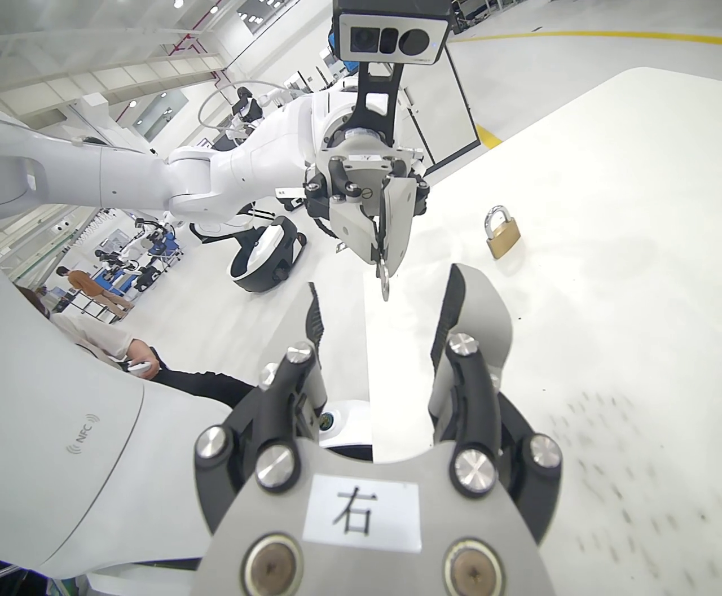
**What's the distance to pixel (x=505, y=183) from the camera position? Measure in centimetres.**
42.8cm

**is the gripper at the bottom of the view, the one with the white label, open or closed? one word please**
open

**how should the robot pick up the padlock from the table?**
grip the brass body firmly from both sides and lift it straight up.

**How far off is pixel (x=278, y=66) from the lock at (x=503, y=232)? Measure in centimetres.**
675.9cm

**For this image, determine the depth of the lock at (x=503, y=232). Measure in centimetres.**
32.9cm

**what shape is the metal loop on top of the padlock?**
it's a curved u shape.

